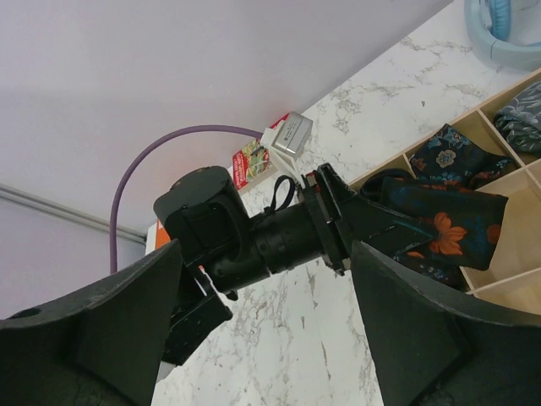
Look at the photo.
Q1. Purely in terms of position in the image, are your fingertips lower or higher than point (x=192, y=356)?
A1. In the image, the fingertips appear higher than point (x=192, y=356).

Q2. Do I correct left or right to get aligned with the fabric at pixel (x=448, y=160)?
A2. I'd say right.

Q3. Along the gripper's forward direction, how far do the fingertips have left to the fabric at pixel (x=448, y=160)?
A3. 230 millimeters more.

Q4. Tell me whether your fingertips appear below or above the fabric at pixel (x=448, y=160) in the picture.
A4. In the picture, the fingertips are below the fabric at pixel (x=448, y=160).

